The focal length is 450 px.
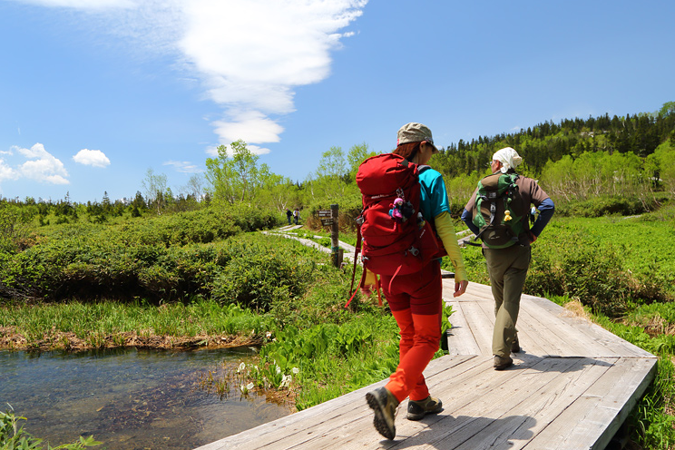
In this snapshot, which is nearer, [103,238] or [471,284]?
[471,284]

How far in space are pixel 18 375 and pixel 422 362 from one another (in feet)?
23.9

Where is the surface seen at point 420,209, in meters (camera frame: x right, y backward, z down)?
(0.52, -2.79, -0.10)

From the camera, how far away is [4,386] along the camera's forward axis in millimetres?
6644

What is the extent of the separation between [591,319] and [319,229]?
76.0 feet

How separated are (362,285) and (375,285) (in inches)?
3.7

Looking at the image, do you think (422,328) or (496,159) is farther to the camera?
(496,159)

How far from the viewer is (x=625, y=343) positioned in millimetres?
4774

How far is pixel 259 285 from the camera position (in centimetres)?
1077

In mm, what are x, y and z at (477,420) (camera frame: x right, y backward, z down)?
(970, -3057, 1351)

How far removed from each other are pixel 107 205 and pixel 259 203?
16.4m

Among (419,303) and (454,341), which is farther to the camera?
(454,341)

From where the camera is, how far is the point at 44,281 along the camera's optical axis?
39.9 ft

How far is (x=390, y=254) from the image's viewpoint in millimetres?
2680

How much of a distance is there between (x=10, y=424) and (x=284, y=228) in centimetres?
3046

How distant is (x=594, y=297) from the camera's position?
9.53m

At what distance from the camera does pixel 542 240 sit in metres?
12.3

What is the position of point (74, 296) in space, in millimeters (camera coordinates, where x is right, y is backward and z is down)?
(-7136, -12312, 1942)

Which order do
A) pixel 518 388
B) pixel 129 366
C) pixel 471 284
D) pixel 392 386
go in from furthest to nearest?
pixel 471 284 → pixel 129 366 → pixel 518 388 → pixel 392 386

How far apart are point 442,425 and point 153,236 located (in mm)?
18646

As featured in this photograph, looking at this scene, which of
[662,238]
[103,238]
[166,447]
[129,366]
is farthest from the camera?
[662,238]

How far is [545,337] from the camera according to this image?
5246mm

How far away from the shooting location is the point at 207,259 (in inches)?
488
